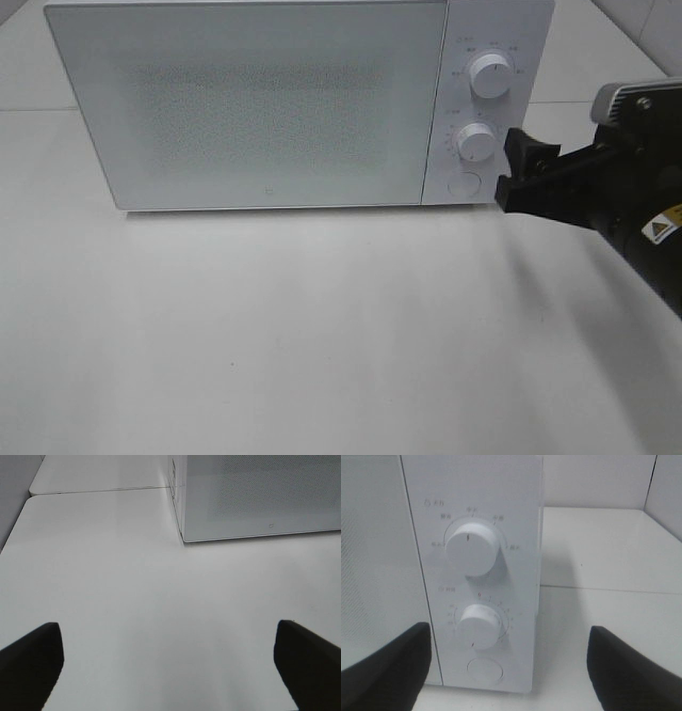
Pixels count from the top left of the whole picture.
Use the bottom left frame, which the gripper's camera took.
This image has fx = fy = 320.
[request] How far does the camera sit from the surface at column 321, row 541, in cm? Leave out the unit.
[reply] 40.2
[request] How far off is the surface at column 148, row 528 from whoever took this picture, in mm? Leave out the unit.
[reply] 440
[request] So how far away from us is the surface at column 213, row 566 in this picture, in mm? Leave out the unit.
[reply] 382
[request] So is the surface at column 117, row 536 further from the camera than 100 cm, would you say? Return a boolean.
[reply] false
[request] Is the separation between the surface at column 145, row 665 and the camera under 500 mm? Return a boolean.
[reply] true
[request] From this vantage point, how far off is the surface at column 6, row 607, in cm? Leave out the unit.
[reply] 34.9
